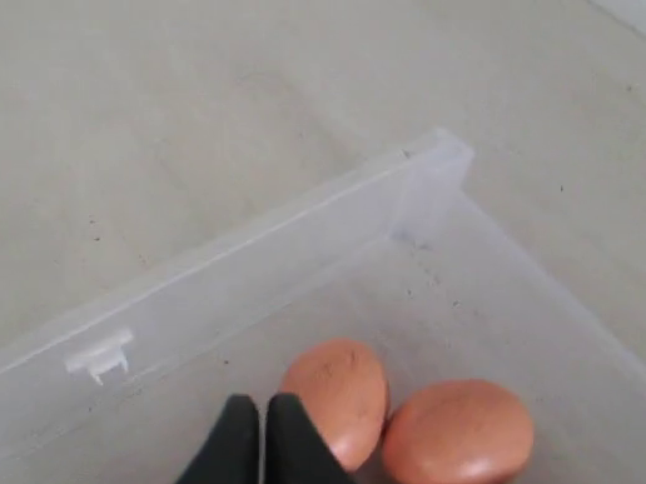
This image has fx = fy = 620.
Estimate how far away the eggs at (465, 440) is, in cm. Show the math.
Physical size ≈ 5.4 cm
Endpoints: (383, 440), (532, 440)
Apparent size = 532 − 383 = 149 px
Depth = focal length × physical size / apparent size = 620 × 5.4 / 149 = 22.5 cm
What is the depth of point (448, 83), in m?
0.406
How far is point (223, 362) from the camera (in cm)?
28.9
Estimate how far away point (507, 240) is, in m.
0.333
